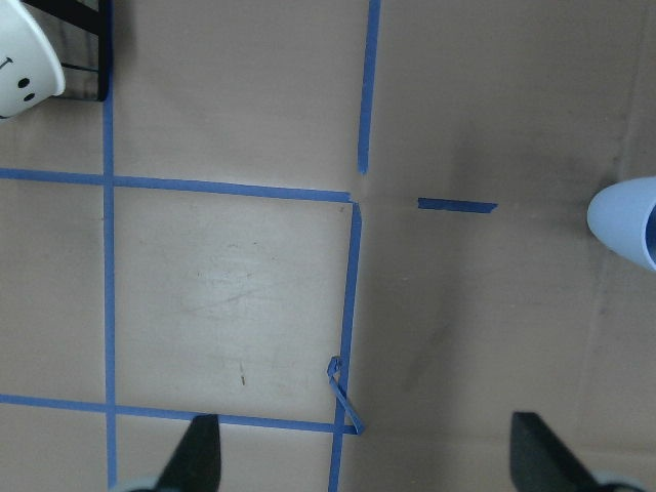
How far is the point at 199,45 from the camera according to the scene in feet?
1.40

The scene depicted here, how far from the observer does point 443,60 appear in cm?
42.1

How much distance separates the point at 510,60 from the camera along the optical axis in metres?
0.42

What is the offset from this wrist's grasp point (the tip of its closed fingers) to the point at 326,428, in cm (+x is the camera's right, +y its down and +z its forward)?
(-1.8, 13.1, 32.8)

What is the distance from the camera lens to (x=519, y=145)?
0.43 metres

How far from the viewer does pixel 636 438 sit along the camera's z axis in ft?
1.57

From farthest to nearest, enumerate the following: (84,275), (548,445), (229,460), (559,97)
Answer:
(229,460), (84,275), (559,97), (548,445)

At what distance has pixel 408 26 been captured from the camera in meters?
0.42

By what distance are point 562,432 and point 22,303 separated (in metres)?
0.56

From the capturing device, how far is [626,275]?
44.9cm

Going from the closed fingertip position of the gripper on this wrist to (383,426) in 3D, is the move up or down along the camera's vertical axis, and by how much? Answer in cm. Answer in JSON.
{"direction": "down", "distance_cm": 12.8}

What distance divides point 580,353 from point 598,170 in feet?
0.58

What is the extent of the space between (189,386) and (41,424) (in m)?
0.17

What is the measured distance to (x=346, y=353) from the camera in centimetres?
47.4

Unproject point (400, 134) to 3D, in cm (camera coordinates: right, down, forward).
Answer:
(6.2, -10.1, 43.4)

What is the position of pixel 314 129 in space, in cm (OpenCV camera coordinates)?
(-1.7, -10.6, 43.6)

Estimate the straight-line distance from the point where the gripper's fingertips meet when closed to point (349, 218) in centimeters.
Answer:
30.1

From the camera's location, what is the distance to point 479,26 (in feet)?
1.36

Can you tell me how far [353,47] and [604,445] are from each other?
464mm

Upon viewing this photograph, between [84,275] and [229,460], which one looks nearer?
[84,275]

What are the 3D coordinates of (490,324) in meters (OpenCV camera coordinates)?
(0.154, 0.077, 0.463)

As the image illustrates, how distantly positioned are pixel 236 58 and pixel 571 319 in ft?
1.31

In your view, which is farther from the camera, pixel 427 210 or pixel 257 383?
pixel 257 383

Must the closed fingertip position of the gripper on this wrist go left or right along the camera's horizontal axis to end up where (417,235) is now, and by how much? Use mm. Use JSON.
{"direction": "right", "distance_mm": 69}

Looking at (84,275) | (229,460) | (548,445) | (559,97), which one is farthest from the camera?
(229,460)

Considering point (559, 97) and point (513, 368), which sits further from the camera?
point (513, 368)

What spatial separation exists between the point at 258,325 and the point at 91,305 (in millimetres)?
169
